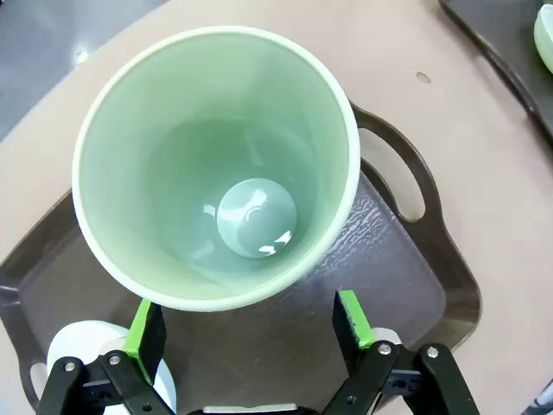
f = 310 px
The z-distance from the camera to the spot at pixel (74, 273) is 10 inches.
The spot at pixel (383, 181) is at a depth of 9 inches.
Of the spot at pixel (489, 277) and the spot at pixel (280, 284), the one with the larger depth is the spot at pixel (489, 277).
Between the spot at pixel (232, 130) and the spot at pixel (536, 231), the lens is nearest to the spot at pixel (232, 130).
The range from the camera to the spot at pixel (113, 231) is 4 inches.
